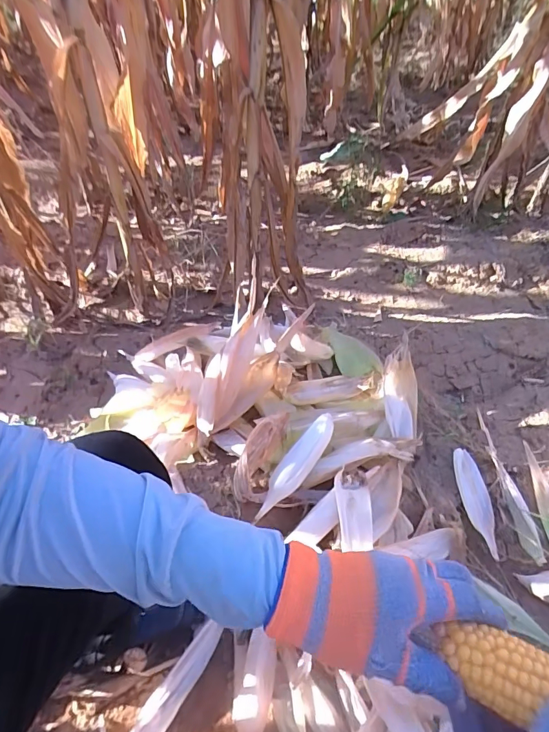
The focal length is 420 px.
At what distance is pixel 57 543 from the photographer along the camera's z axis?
0.900 feet

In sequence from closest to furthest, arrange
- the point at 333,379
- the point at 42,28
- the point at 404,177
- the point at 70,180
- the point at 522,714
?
the point at 522,714
the point at 42,28
the point at 70,180
the point at 333,379
the point at 404,177

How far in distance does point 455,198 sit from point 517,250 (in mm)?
336

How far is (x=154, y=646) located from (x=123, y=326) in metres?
0.732

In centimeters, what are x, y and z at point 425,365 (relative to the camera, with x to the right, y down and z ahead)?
(37.6, -0.1, 104.4)

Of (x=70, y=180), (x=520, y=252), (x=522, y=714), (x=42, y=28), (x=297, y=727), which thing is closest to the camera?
(x=522, y=714)

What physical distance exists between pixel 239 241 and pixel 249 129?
24.6cm

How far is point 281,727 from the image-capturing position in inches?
22.63

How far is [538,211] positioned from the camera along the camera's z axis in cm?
149.1

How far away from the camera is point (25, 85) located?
4.489 feet

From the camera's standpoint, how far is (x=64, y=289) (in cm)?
104.2

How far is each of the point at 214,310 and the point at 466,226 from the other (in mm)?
887

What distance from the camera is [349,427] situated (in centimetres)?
80.1

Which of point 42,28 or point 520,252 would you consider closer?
point 42,28

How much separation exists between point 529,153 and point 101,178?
129.4 cm

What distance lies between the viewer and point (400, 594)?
251mm

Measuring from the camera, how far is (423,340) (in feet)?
3.562

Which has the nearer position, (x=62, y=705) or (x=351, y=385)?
(x=62, y=705)

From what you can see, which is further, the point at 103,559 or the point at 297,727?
the point at 297,727

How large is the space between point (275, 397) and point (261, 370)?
0.236 feet

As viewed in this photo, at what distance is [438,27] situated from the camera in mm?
1624

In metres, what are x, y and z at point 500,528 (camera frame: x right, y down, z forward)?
(0.403, 0.291, 0.747)

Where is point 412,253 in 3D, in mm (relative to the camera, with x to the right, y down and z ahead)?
(435, -356, 1321)
